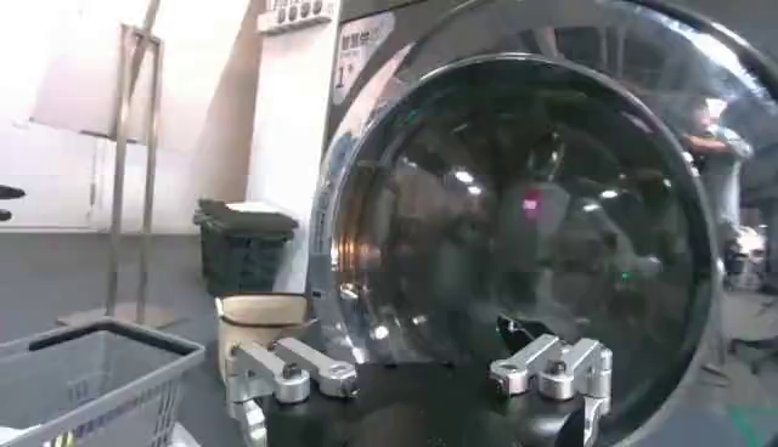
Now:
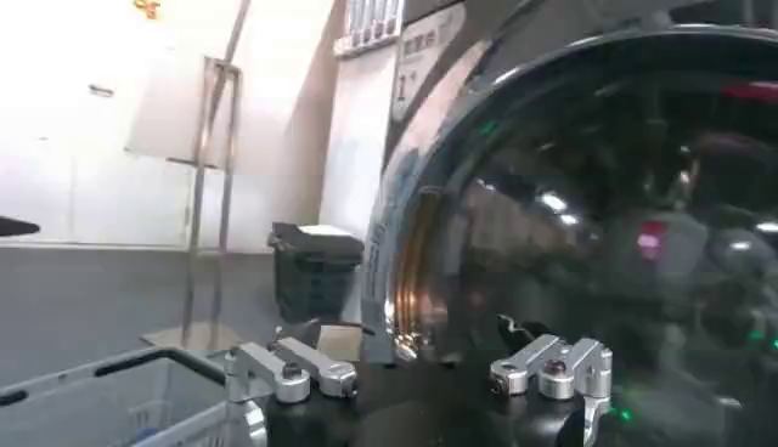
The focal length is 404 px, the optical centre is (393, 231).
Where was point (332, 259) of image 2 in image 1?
[262, 235]
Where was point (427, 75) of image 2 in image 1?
[362, 68]
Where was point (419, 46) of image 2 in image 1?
[355, 43]
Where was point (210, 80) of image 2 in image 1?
[128, 50]
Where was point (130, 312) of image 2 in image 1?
[40, 297]
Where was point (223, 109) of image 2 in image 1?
[143, 81]
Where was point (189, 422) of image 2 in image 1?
[142, 380]
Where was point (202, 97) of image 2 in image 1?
[119, 68]
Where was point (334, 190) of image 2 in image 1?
[262, 167]
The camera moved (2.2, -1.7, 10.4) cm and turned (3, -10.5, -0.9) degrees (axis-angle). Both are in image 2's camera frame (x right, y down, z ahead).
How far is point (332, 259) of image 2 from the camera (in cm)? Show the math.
In image 1: (262, 235)
Lens distortion: small
With the camera's turn undone = (262, 235) rotated by (-3, 10.5, 0.9) degrees = (340, 254)
Disparity in x = 340 − 332 = 8 px, too small to triangulate
Depth ≈ 178.8 cm
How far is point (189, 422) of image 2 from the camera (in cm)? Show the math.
In image 1: (142, 380)
Lens distortion: small
With the camera's turn undone = (142, 380) rotated by (-3, 10.5, 0.9) degrees = (229, 387)
Disparity in x = 229 − 189 = 40 px
Pixels from centre = 229 − 393 = -164 px
Depth = (focal length × move right − pixels from centre × move ahead) ÷ disparity = (404 × 2.2 − (-164) × 10.4) ÷ 40 = (888.8 − (-1705.6)) ÷ 40 = 2594.4 ÷ 40 = 64.9 cm
